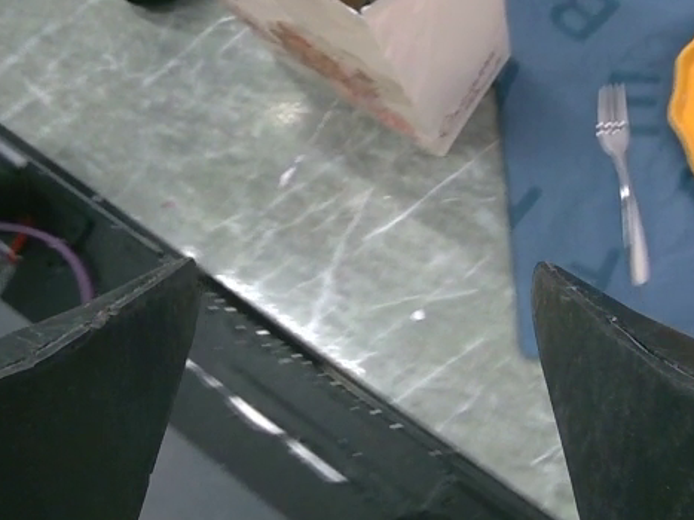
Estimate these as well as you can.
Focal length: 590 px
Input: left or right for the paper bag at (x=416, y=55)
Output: right
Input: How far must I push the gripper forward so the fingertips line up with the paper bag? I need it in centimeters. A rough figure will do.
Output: 21
